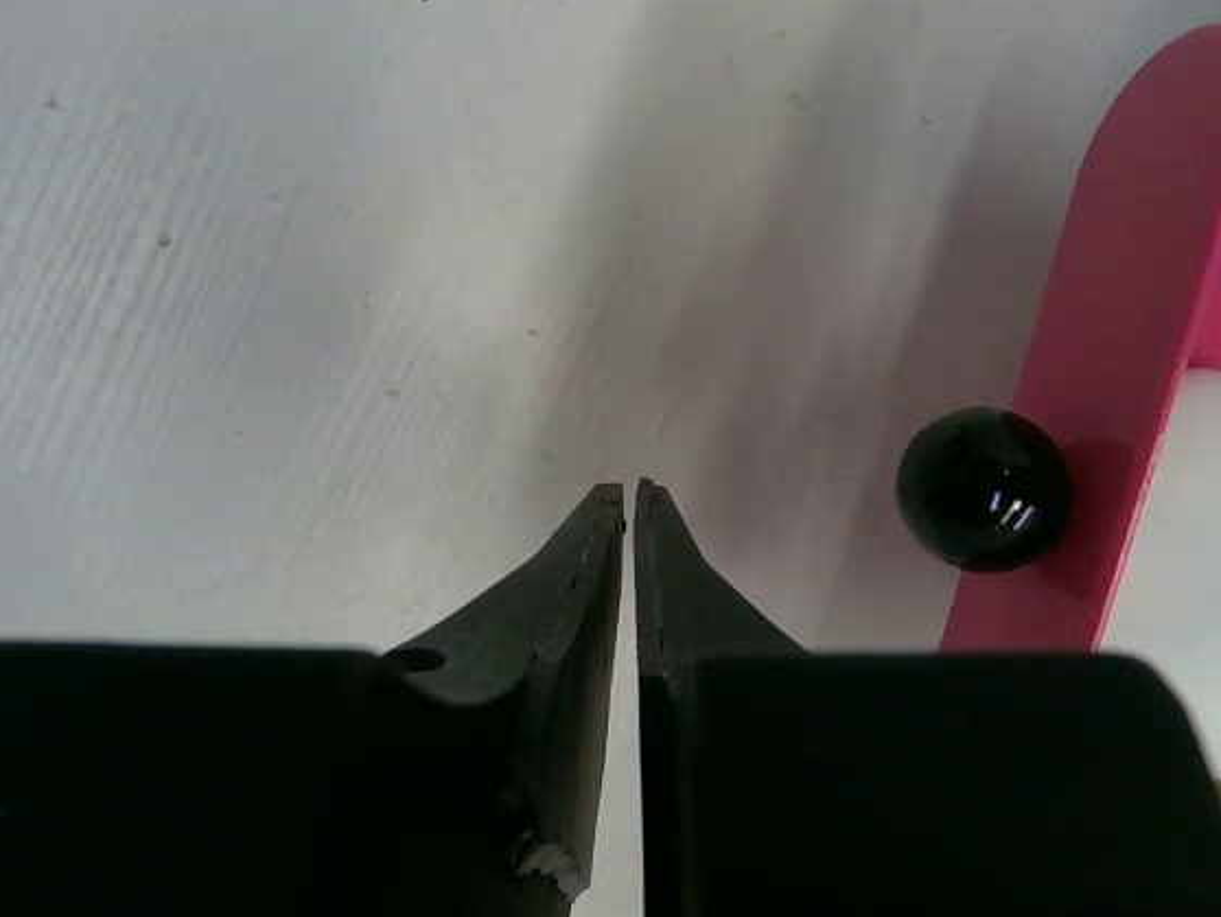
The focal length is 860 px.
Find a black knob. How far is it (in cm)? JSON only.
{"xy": [981, 478], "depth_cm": 14.8}
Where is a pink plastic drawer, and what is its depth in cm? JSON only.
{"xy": [1211, 248], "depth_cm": 13.4}
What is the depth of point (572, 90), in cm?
23.1
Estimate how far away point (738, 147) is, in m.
0.248
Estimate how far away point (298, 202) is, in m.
0.214
